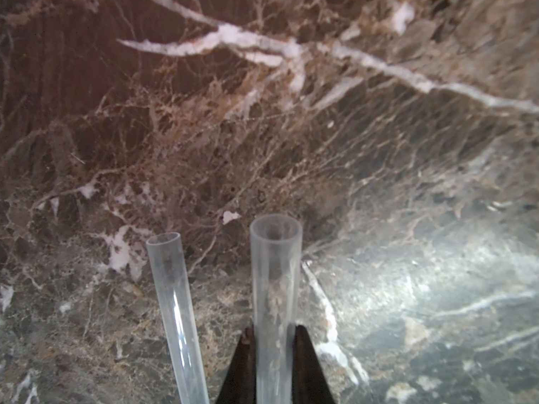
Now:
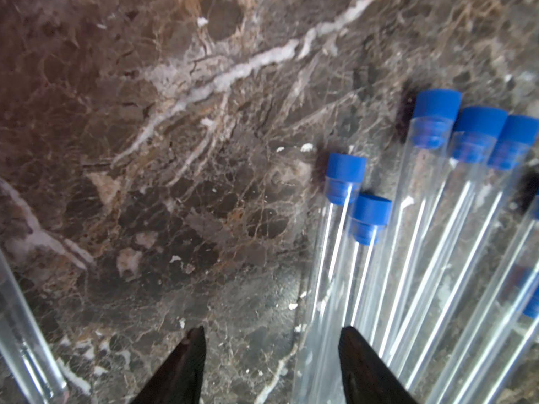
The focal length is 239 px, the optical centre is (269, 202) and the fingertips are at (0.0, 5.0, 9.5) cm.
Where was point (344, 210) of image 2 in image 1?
out of view
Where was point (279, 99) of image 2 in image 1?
out of view
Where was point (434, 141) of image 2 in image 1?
out of view
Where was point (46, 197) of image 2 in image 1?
[356, 321]
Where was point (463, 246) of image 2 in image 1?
out of view
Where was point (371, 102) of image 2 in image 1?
out of view
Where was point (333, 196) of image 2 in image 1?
out of view
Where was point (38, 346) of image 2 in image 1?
out of view
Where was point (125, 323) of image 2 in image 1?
out of view
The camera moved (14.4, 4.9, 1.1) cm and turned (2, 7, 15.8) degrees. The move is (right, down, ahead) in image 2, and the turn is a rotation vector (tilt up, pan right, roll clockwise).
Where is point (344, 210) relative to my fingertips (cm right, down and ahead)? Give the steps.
Same point in image 1: out of view, so can't triangulate
Estimated depth ~ 11.5 cm
Right of the camera = (x - centre x) * depth / focal length = (344 - 269) * 11.5 / 239 = 3.6 cm
Down from the camera = (y - centre y) * depth / focal length = (210 - 202) * 11.5 / 239 = 0.4 cm
Offset = (right, down, depth) - fingertips = (3.6, 0.4, 11.5) - (0.0, 5.0, 9.5) = (3.6, -4.6, 2.0) cm
Between the fingers? no
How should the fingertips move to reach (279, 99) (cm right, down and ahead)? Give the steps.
Same point in image 1: out of view, so can't triangulate
Estimated depth ~ 10.5 cm
Right of the camera ~ 0.4 cm
Down from the camera ~ -4.3 cm
Offset = (right, down, depth) - fingertips = (0.4, -4.3, 10.5) - (0.0, 5.0, 9.5) = (0.4, -9.3, 1.0) cm
Between the fingers? no
